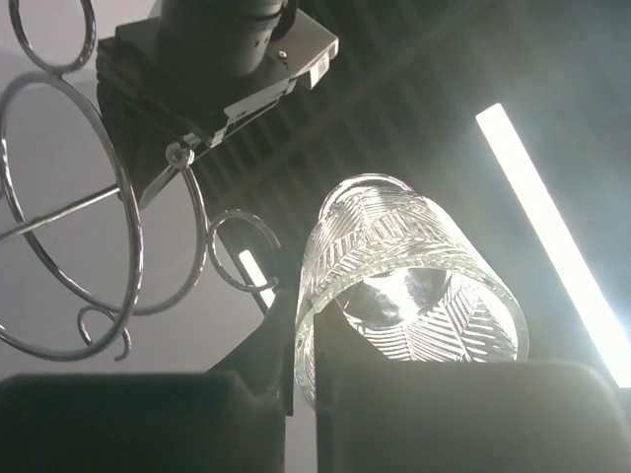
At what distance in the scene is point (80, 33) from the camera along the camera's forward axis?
0.671 m

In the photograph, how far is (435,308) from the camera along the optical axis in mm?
150

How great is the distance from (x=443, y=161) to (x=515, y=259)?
518 millimetres

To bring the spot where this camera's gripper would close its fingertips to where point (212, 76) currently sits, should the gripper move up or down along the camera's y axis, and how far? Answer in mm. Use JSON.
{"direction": "up", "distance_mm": 101}

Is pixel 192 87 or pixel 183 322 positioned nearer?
pixel 192 87

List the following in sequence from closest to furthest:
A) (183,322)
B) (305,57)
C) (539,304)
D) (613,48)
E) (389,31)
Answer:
(305,57), (183,322), (613,48), (389,31), (539,304)

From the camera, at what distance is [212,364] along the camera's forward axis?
0.792 metres

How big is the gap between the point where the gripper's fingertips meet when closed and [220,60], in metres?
0.130

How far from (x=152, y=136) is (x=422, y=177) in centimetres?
178.5

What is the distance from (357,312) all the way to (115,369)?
641 mm

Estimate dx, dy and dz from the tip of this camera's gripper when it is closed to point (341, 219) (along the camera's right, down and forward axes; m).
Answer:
(0.018, -0.025, 0.000)

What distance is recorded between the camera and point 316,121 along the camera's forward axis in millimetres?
2084

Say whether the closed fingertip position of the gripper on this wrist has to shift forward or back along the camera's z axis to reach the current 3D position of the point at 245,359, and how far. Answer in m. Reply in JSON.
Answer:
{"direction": "back", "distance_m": 0.068}

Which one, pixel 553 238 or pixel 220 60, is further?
pixel 553 238

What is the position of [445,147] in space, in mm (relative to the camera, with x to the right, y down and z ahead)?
(536, -369, 1774)

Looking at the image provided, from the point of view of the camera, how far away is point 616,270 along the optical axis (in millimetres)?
1574

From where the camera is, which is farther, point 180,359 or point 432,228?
point 180,359

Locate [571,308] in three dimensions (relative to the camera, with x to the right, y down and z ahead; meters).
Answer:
(1.054, 0.299, 1.753)

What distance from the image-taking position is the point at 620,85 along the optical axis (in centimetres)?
134.0

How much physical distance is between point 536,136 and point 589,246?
46.4 cm

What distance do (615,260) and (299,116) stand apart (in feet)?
4.873

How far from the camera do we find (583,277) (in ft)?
5.085

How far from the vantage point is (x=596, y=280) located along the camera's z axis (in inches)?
63.74

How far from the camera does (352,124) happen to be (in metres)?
1.981

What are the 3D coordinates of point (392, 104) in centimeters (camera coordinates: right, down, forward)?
(32.8, -55.9, 182.2)

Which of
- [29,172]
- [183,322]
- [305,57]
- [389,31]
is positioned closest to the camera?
[305,57]

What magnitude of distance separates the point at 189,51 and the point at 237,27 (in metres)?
0.027
